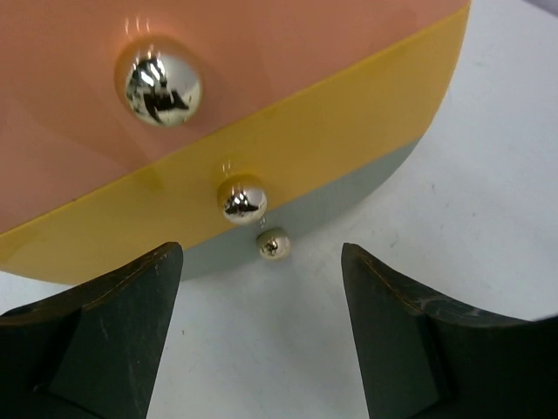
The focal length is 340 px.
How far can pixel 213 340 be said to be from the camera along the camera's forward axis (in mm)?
271

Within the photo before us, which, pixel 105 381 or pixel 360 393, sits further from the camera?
pixel 360 393

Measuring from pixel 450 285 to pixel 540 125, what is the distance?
0.516 feet

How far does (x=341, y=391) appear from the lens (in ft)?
0.792

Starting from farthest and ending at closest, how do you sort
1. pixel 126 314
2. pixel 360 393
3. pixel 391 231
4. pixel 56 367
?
pixel 391 231, pixel 360 393, pixel 126 314, pixel 56 367

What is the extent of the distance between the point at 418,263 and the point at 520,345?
232mm

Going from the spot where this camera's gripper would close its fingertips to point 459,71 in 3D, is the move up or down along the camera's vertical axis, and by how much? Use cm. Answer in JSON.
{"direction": "up", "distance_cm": 14.7}

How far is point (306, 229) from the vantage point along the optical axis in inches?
11.22

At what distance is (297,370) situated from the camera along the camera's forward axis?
252mm

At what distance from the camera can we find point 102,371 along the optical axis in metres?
0.084

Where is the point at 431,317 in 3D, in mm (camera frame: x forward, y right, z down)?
(71, 33, 22)

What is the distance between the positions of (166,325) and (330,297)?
0.518 feet

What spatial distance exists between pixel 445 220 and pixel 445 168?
0.045 metres

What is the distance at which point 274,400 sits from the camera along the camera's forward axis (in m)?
0.248

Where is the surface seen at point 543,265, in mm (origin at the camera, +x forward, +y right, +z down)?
(244, 196, 38)

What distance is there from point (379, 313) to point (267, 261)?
192 mm

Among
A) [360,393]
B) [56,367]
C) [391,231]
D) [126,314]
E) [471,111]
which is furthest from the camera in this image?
[471,111]

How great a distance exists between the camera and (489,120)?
0.952 feet

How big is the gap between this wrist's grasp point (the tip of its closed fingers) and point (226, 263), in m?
0.146

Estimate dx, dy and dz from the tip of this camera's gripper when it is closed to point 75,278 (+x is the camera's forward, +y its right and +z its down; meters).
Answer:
(0.035, -0.102, 0.019)

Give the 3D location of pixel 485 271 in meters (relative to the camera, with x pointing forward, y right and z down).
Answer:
(0.250, 0.157, 0.044)

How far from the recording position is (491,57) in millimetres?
311

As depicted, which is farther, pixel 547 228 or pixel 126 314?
pixel 547 228

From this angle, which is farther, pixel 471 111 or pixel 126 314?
pixel 471 111

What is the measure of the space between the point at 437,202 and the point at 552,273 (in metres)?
0.091

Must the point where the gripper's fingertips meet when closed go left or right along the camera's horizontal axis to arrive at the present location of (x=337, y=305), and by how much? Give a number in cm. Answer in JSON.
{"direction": "right", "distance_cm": 5.5}

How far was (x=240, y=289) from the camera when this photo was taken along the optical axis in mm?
281
